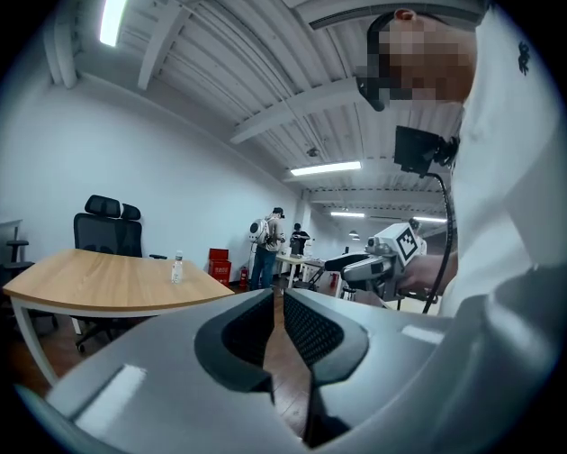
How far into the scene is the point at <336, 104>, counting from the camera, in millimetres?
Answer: 876 mm
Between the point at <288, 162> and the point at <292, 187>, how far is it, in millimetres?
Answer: 685 mm
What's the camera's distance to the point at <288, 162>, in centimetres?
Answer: 232.5 cm
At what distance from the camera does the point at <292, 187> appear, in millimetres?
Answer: 2927 mm
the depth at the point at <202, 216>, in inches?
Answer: 61.0 in
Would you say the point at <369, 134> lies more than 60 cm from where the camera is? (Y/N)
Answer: Y
